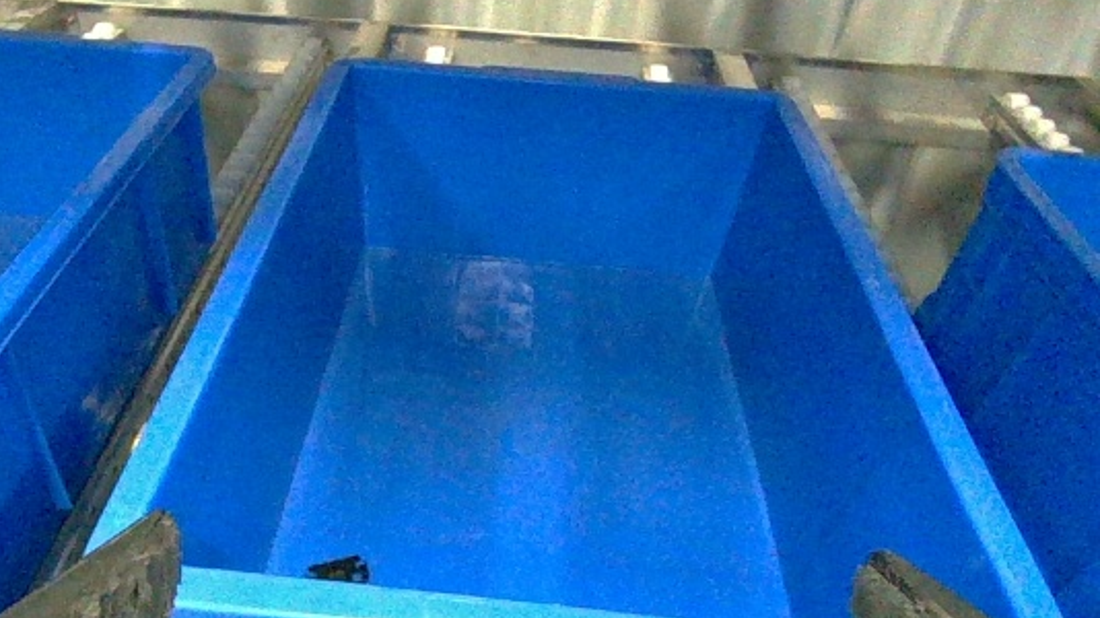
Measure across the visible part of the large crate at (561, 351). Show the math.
Actual span ≈ 36.2 cm
Edges: (168, 388), (989, 479)
Span in pixels = √((989 − 168)² + (479 − 388)²) = 826 px
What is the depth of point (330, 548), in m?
0.505
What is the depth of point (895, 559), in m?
0.095
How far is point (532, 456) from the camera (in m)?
0.574
